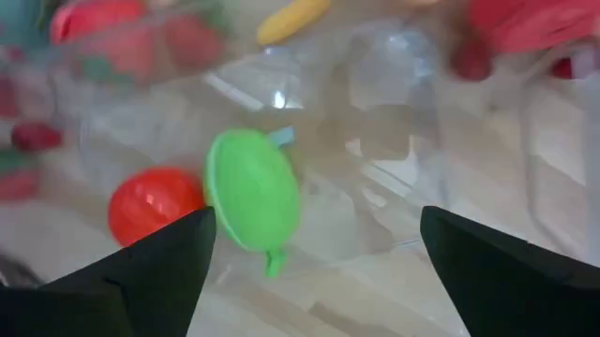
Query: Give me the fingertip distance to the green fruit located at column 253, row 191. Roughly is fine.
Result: approximately 6 centimetres
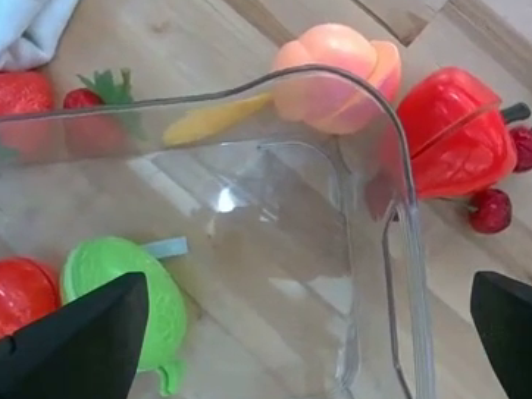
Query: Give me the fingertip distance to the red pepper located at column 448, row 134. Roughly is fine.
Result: approximately 13 centimetres
